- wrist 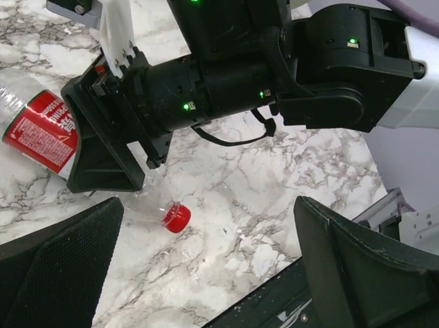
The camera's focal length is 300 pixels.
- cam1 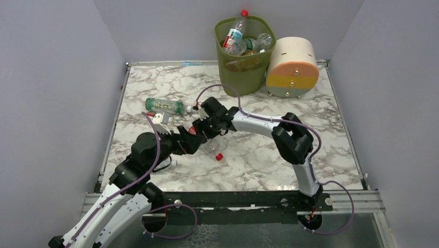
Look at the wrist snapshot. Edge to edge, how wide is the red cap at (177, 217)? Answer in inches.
1.0

